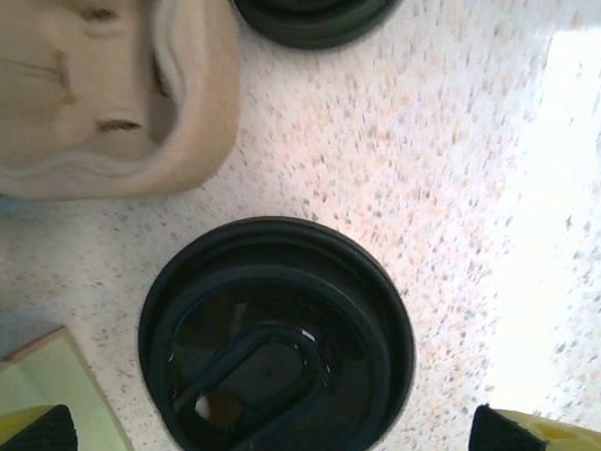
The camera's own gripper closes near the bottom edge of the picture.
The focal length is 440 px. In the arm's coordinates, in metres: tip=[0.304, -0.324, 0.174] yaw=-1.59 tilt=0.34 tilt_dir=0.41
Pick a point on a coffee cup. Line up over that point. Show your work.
Coffee cup: pixel (276, 349)
Where the gripper would land: (290, 364)
Offset right in the image ≈ -0.004 m
Offset up in the image ≈ 0.004 m
Image right, in the arm's axes = (cos(yaw), sin(yaw)) = (cos(-1.59), sin(-1.59)) = (-0.019, -1.000)
Image up, in the arm's axes = (-sin(yaw), cos(yaw)) = (1.000, -0.019)
Move = offset right × image right + offset up × image up = -0.004 × (-0.019, -1.000) + 0.004 × (1.000, -0.019) = (0.004, 0.004) m
Target = tip + move = (0.304, -0.324) + (0.004, 0.004) = (0.308, -0.320) m
Distance to move = √(0.004² + 0.004²) = 0.006 m
Lined up before moving (within 0.02 m)? 0.006 < 0.02, so yes
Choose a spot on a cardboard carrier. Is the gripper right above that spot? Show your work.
Cardboard carrier: pixel (74, 101)
Where the gripper would land: (290, 364)
Offset right in the image ≈ -0.106 m
Offset up in the image ≈ 0.092 m
Image right, in the arm's axes = (cos(yaw), sin(yaw)) = (cos(-1.59), sin(-1.59)) = (-0.019, -1.000)
Image up, in the arm's axes = (-sin(yaw), cos(yaw)) = (1.000, -0.019)
Move = offset right × image right + offset up × image up = -0.106 × (-0.019, -1.000) + 0.092 × (1.000, -0.019) = (0.094, 0.104) m
Target = tip + move = (0.304, -0.324) + (0.094, 0.104) = (0.398, -0.220) m
Distance to move = √(0.094² + 0.104²) = 0.140 m
Lined up (within 0.02 m)? 0.140 ≥ 0.02, so no
